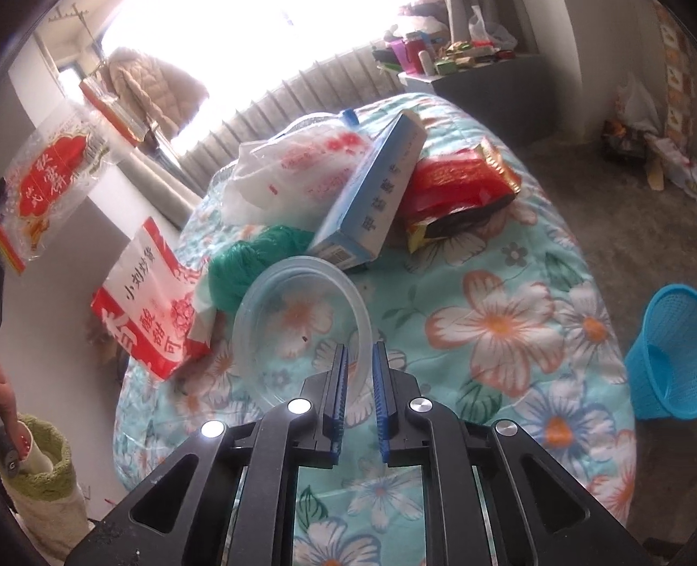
In the real scene, the spot at pixel (161, 147) and the spot at pixel (222, 103) are separated by 67 cm, point to point.
Along the camera's viewing axis, the spot at pixel (447, 65) is 72 cm out.
The spot at pixel (338, 88) has a depth from the camera of 177 cm.
The distance between the lens and the spot at pixel (161, 147) is 131 cm.
Looking at the spot at pixel (431, 68) and the spot at pixel (346, 74), the one further back is the spot at pixel (346, 74).
In camera coordinates, the spot at pixel (240, 112) has a depth of 176 cm.
